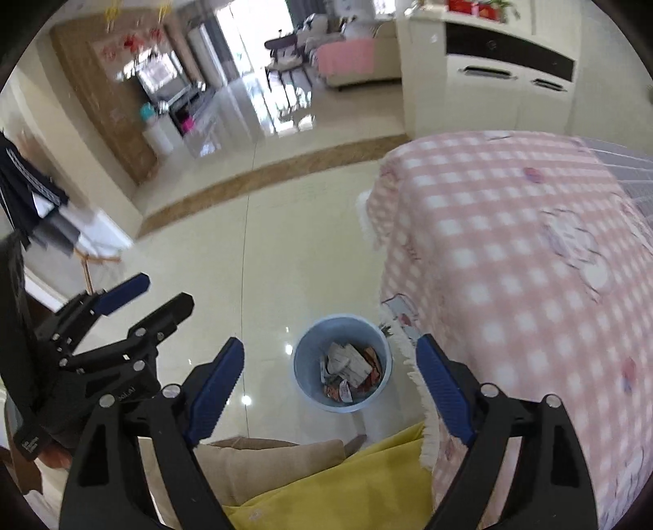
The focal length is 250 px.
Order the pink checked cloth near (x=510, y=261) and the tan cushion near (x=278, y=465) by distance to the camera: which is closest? pink checked cloth
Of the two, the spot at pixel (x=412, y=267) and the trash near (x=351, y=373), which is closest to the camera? spot at pixel (x=412, y=267)
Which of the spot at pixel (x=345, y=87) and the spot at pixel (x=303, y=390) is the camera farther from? spot at pixel (x=345, y=87)
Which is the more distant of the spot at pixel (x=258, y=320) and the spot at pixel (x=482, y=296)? spot at pixel (x=258, y=320)
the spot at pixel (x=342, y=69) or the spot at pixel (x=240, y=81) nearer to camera spot at pixel (x=342, y=69)
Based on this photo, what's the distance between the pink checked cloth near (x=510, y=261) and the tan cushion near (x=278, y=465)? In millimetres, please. 355
